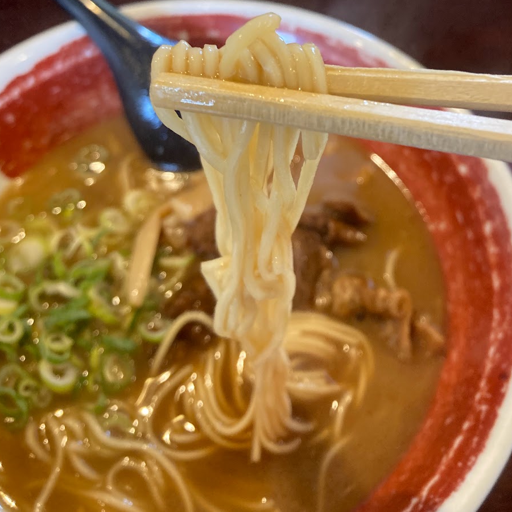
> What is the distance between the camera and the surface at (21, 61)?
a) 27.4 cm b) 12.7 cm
a
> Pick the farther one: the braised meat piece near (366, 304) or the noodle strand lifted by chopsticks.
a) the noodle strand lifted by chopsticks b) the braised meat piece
b
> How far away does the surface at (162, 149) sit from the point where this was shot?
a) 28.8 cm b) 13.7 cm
a
